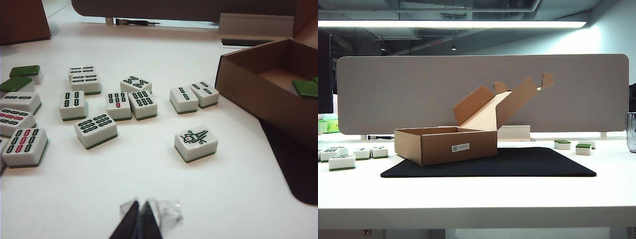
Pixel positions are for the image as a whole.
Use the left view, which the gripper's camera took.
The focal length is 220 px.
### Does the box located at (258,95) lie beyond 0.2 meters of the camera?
yes

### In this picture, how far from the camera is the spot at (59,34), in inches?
23.7 inches

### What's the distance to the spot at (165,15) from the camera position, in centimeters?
66.0 centimeters

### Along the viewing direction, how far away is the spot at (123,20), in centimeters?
68.3 centimeters

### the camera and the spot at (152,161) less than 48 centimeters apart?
yes

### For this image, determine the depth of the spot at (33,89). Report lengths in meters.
0.378 meters

